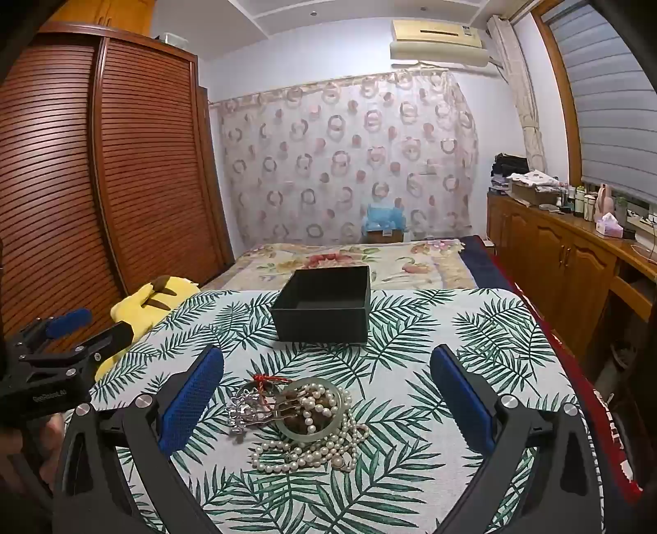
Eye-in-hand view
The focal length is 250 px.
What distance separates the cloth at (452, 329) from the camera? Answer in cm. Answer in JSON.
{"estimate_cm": 32}
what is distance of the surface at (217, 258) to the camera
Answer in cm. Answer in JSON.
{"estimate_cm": 143}
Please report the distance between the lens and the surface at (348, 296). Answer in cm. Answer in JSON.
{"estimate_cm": 43}
